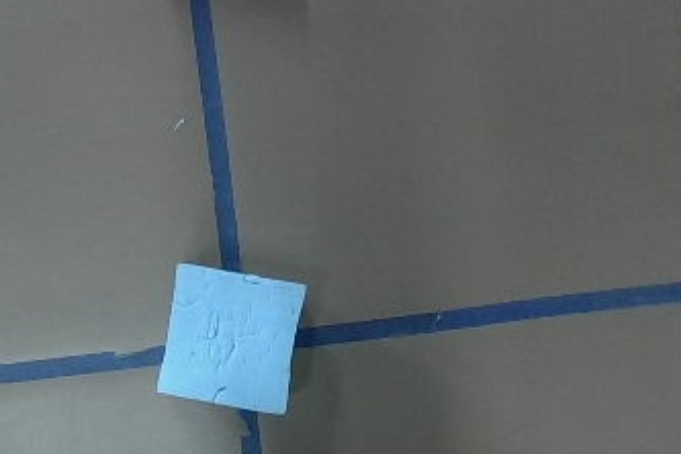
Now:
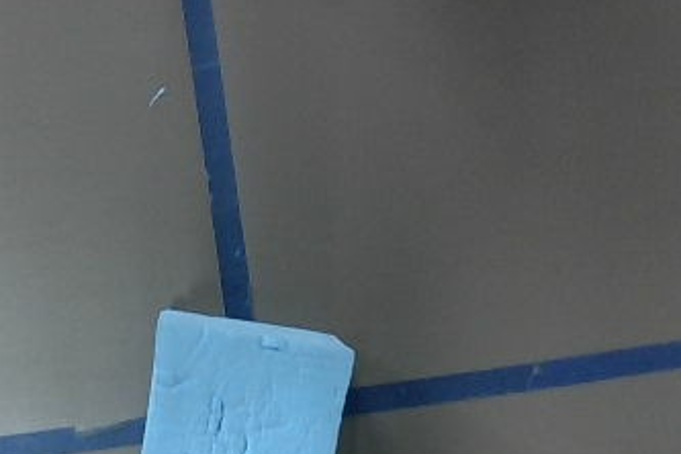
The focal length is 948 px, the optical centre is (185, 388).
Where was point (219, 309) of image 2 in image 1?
[218, 265]
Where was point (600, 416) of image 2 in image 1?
[481, 349]
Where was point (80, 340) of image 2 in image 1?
[121, 289]
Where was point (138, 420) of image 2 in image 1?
[159, 345]
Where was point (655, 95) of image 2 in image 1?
[515, 129]
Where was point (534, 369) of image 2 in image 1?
[435, 315]
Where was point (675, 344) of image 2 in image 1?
[533, 300]
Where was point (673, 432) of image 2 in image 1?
[532, 362]
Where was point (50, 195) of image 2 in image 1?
[103, 189]
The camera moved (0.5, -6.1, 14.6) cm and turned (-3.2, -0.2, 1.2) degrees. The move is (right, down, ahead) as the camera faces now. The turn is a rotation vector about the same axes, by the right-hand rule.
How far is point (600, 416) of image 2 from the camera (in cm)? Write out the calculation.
In image 1: (481, 349)
Lens distortion: small
Without the rotation = (481, 349) rotated by (3.2, 0.2, -1.2) degrees = (484, 289)
Parallax in y = 289 − 416 = -127 px
Pixels from centre = 289 − 388 = -99 px
Depth = (focal length × move down − pixels from centre × move ahead) / parallax = (948 × (-6.1) − (-99) × 14.6) / (-127) = (-5782.8 − (-1445.4)) / (-127) = -4337.4 / (-127) = 34.2 cm
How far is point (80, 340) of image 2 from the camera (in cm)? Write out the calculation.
In image 1: (121, 289)
Lens distortion: small
Without the rotation = (121, 289) rotated by (3.2, 0.2, -1.2) degrees = (121, 236)
Parallax in y = 236 − 340 = -104 px
Pixels from centre = 236 − 388 = -152 px
Depth = (focal length × move down − pixels from centre × move ahead) / parallax = (948 × (-6.1) − (-152) × 14.6) / (-104) = (-5782.8 − (-2219.2)) / (-104) = -3563.6 / (-104) = 34.3 cm
